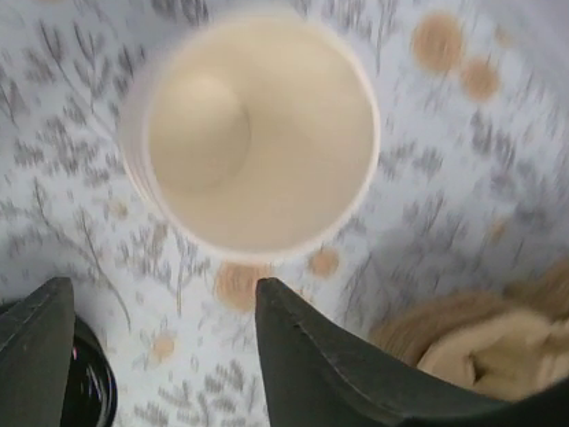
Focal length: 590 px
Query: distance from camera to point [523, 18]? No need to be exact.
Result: Around 0.43 metres
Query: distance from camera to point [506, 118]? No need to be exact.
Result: Around 0.44 metres
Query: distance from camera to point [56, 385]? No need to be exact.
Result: Around 0.12 metres
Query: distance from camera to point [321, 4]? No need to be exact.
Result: Around 0.38 metres
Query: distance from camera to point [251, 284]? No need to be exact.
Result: Around 0.39 metres
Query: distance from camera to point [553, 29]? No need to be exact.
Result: Around 0.43 metres
